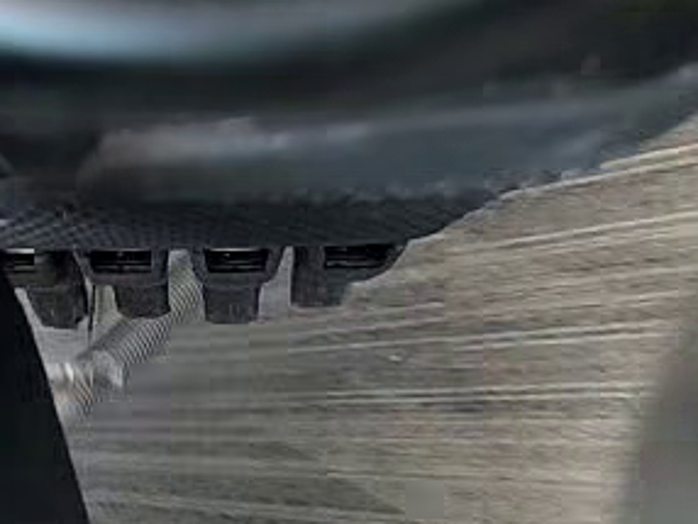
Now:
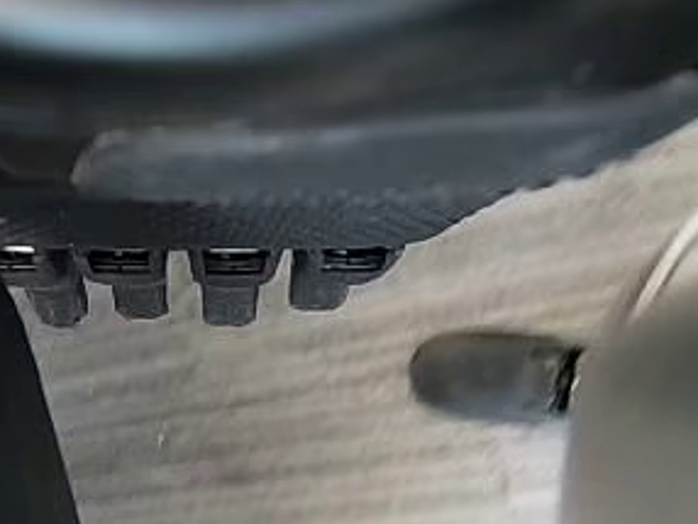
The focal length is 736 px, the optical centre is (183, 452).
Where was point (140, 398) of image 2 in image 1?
[379, 329]
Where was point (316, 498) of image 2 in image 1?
[553, 449]
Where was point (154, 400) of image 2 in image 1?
[394, 333]
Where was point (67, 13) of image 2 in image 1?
on the gripper
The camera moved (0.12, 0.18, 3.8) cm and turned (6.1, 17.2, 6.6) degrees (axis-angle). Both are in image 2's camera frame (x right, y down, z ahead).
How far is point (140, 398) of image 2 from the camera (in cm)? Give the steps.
Same point in image 1: (379, 329)
Lens distortion: small
With the camera's turn undone = (379, 329) rotated by (-6.1, -17.2, -6.6) degrees = (143, 403)
Parallax in y = 403 - 398 = 5 px, too small to triangulate
Depth ~ 67.5 cm
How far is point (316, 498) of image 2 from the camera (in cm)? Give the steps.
Same point in image 1: (553, 449)
Lens distortion: small
With the camera's turn undone = (553, 449) rotated by (-6.1, -17.2, -6.6) degrees = (309, 498)
Parallax in x = 309 - 316 = -7 px, too small to triangulate
Depth ~ 61.8 cm
